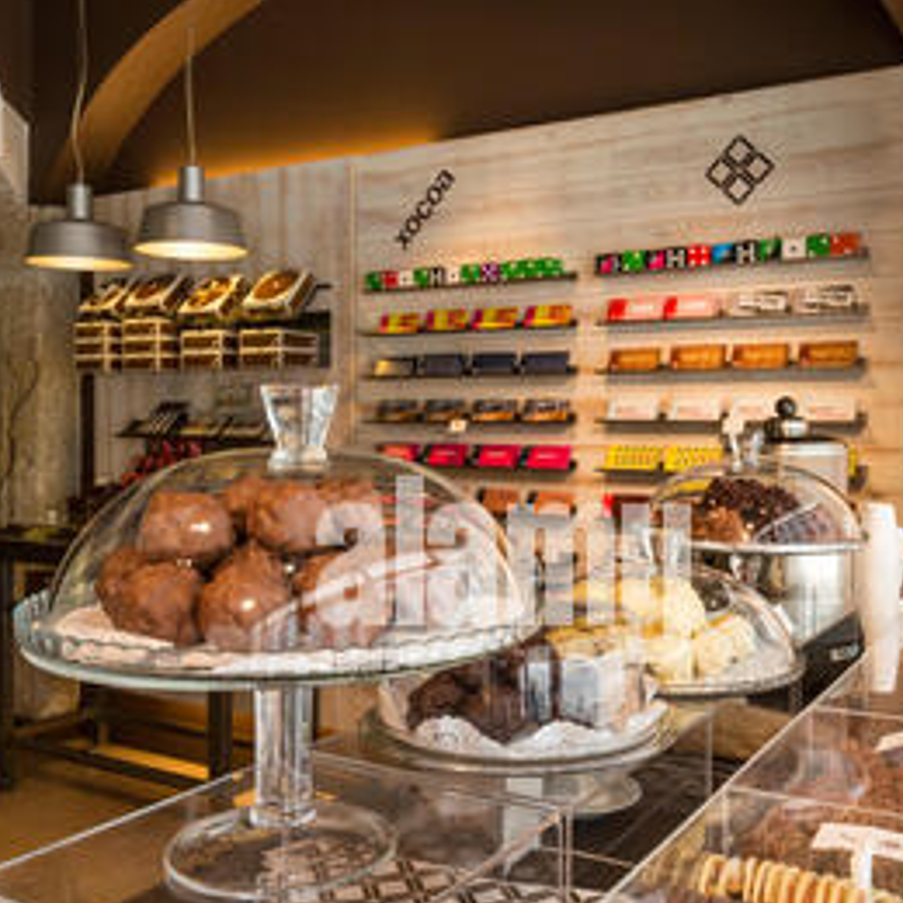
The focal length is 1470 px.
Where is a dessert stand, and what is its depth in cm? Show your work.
Pixel: (279, 651)
Edge pixels: (164, 866), (404, 467)
Apparent size = √((404 − 164)² + (866 − 467)²) = 466 px
Actual size ≈ 30.5 cm
Distance = focal length × actual size / apparent size = 1470 × 30.5 / 466 = 96.2 cm
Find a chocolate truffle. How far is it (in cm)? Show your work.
Pixel: (244, 602)
Edge pixels: (230, 647), (262, 550)
Apparent size = √((262 − 230)² + (647 − 550)²) = 102 px
Actual size ≈ 6.3 cm
Distance = focal length × actual size / apparent size = 1470 × 6.3 / 102 = 90.8 cm
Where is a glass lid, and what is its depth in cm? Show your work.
Pixel: (279, 571)
Edge pixels: (19, 612), (508, 547)
Apparent size = √((508 − 19)² + (612 − 547)²) = 493 px
Actual size ≈ 32.1 cm
Distance = focal length × actual size / apparent size = 1470 × 32.1 / 493 = 95.7 cm
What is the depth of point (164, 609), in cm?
91.7
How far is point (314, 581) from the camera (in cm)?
92.0
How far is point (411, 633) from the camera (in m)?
0.927
